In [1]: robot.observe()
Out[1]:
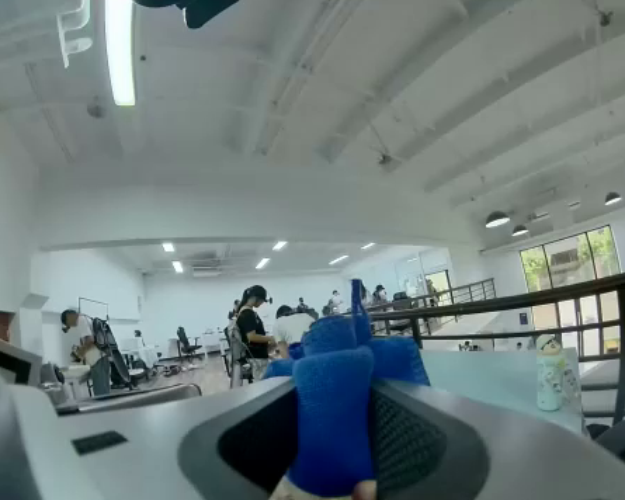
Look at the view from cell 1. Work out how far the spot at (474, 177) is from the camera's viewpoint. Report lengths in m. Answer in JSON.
{"result_m": 4.18}

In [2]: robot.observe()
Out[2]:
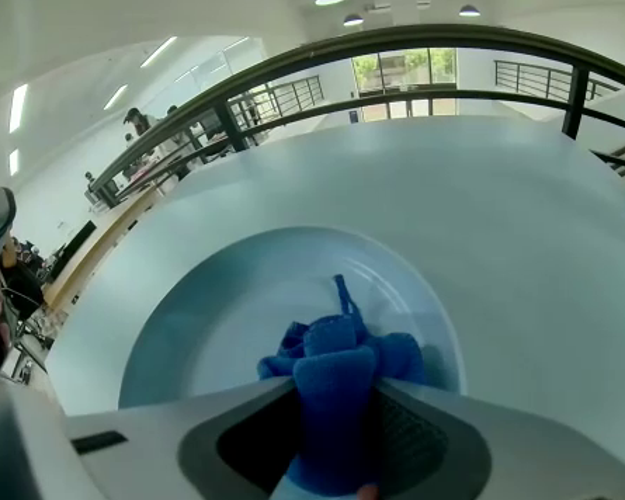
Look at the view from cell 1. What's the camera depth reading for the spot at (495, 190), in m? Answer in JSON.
{"result_m": 4.23}

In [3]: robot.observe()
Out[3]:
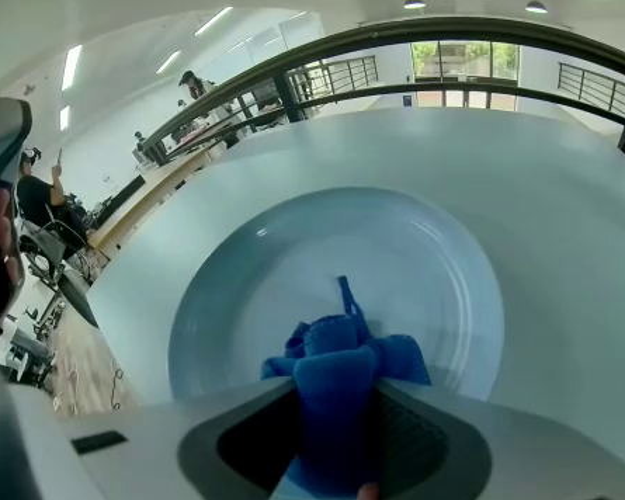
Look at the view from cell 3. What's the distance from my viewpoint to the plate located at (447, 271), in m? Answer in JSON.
{"result_m": 0.14}

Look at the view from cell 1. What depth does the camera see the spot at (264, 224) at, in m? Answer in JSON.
{"result_m": 2.80}

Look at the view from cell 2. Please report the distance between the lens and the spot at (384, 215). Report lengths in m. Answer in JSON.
{"result_m": 0.23}

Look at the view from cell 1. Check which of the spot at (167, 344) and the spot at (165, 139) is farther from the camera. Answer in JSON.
{"result": "spot at (167, 344)"}

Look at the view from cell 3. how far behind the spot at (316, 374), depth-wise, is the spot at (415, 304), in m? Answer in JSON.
{"result_m": 0.06}

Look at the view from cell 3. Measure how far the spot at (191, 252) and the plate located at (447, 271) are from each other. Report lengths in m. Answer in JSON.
{"result_m": 0.34}

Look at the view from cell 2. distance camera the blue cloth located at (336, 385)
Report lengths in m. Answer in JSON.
{"result_m": 0.08}

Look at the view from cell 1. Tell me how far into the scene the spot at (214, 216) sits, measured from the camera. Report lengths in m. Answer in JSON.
{"result_m": 2.53}

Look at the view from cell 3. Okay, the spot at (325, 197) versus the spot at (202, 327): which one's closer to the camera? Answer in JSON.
{"result": "spot at (202, 327)"}

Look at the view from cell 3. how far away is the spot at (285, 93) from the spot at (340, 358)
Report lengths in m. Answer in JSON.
{"result_m": 1.05}

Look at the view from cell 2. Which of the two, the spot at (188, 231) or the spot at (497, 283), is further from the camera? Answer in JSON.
{"result": "spot at (188, 231)"}

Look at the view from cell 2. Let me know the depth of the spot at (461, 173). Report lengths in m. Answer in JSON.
{"result_m": 0.25}

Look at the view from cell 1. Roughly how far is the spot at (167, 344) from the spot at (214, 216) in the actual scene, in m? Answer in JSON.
{"result_m": 5.35}

